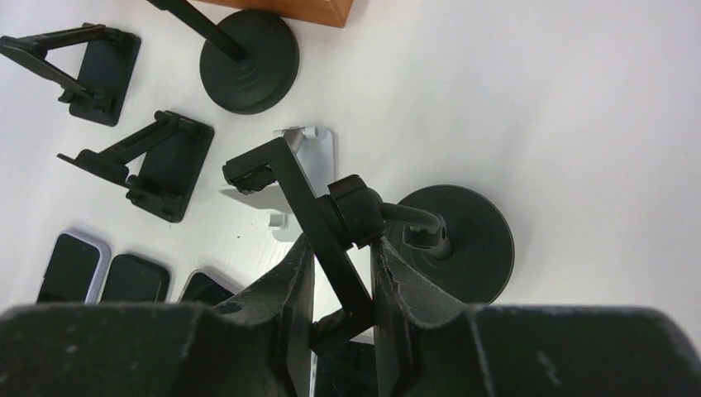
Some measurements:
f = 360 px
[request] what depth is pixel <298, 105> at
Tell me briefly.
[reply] Around 369 millimetres.
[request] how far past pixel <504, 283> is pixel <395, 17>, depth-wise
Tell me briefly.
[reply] 60 millimetres.
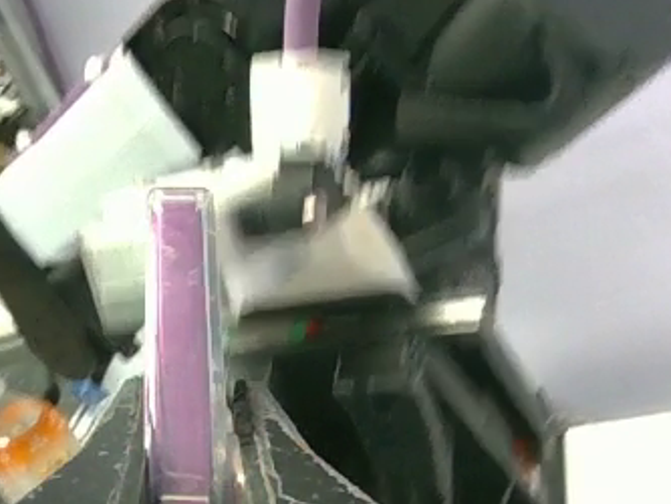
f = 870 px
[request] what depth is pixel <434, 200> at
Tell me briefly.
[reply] Around 278 millimetres.
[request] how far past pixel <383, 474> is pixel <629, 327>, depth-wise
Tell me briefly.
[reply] 527 millimetres.
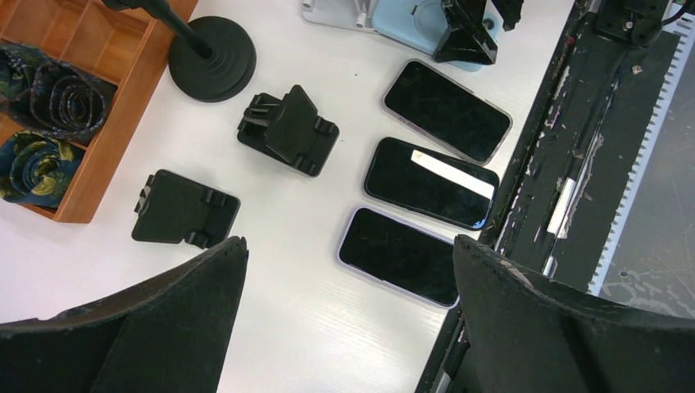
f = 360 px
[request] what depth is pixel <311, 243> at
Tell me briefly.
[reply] Around 428 millimetres.
